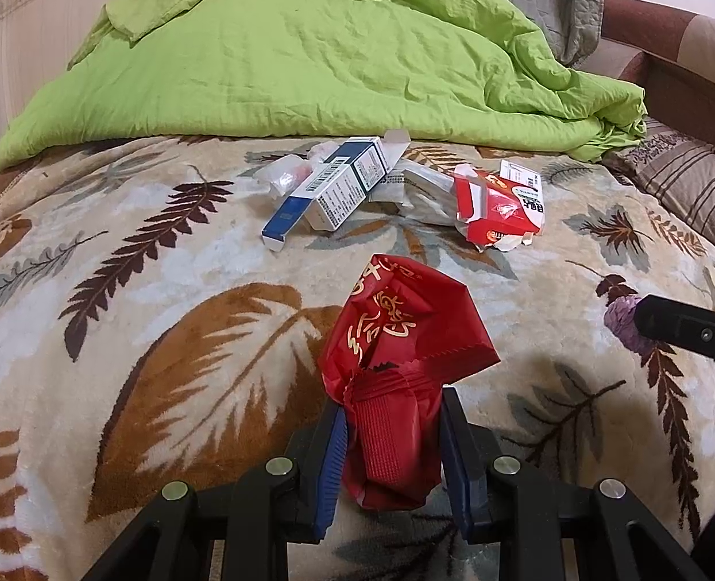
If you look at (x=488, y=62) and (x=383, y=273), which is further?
(x=488, y=62)

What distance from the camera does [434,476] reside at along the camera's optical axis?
0.335 ft

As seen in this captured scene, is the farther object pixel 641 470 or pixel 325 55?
pixel 325 55

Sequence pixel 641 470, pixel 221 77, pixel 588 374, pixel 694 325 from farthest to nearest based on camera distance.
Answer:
1. pixel 221 77
2. pixel 588 374
3. pixel 641 470
4. pixel 694 325

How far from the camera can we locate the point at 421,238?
27.6 centimetres

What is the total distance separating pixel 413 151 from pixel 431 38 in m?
0.302

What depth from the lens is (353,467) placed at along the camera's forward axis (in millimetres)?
105

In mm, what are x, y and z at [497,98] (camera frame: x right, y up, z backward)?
(255, 371, -563)

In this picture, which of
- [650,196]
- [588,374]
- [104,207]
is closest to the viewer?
[588,374]

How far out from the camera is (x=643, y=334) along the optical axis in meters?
0.116

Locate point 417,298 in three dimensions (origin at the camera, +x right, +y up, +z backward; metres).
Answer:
(0.019, -0.003, -0.112)

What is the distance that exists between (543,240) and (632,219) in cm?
20.8

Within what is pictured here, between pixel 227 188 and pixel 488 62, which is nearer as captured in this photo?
pixel 227 188

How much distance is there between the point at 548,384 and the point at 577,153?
23.82 inches

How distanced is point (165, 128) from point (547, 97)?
0.650 meters

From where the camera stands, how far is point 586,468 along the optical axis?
0.125 metres

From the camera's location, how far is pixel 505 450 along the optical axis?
0.439 feet

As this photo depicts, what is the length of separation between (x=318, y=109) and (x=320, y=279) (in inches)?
13.06

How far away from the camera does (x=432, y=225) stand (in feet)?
0.970

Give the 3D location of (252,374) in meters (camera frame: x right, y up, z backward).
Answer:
(-0.050, -0.039, -0.160)

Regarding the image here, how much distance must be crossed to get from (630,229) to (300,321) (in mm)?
407

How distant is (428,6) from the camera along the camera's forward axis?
54.7cm

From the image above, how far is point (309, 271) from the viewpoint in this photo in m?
0.230
